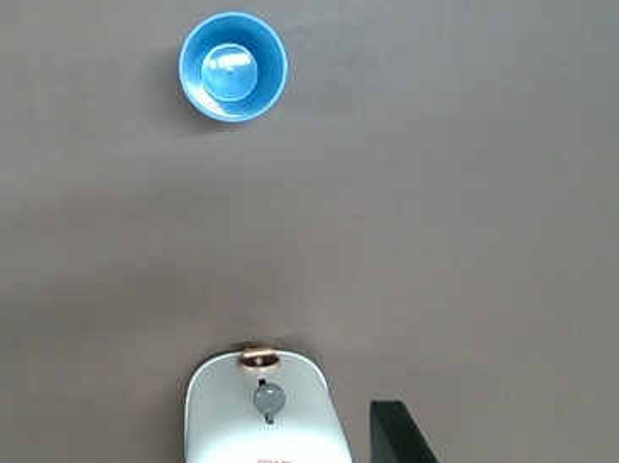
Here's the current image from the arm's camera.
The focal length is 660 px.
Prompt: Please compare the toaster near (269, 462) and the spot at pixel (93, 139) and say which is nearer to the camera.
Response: toaster near (269, 462)

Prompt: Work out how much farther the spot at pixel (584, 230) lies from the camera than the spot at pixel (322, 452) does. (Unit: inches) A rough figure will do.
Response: 6

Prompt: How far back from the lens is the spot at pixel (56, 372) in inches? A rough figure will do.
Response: 25

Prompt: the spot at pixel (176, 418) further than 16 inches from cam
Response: Yes.

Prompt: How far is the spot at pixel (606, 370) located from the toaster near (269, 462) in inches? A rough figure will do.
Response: 15

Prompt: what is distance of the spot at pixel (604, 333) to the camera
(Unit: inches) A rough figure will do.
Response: 27

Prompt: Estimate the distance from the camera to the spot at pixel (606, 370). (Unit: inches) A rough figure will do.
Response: 28

